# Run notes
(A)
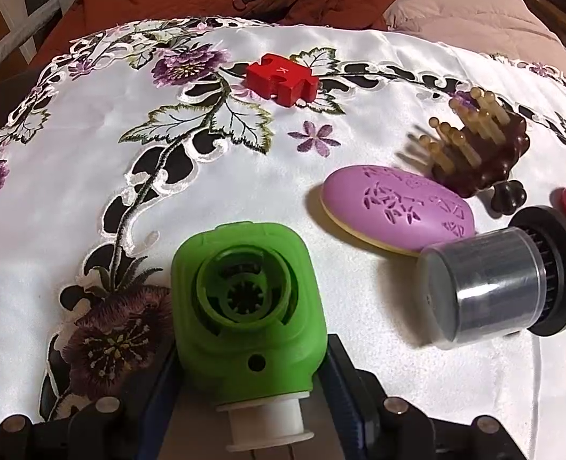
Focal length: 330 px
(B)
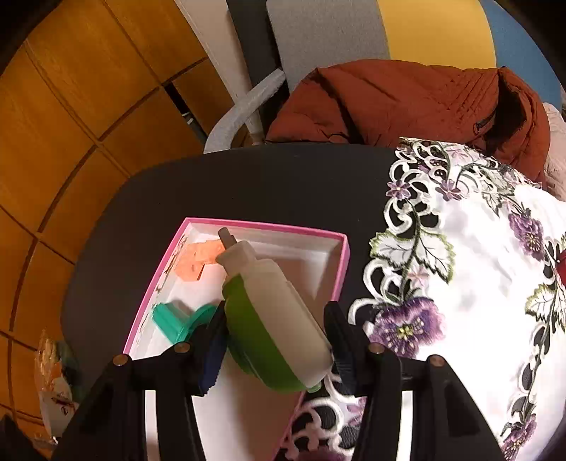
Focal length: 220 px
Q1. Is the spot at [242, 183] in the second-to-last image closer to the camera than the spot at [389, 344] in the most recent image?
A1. No.

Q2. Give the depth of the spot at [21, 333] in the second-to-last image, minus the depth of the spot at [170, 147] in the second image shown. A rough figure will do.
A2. -68 cm.

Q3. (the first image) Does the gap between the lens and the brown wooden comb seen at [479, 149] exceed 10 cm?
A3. Yes.

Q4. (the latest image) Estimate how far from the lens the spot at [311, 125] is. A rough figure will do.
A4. 48 cm.

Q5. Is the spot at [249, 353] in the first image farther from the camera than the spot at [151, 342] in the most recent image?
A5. No.

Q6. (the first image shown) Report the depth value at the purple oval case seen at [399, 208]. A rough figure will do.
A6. 13 cm.

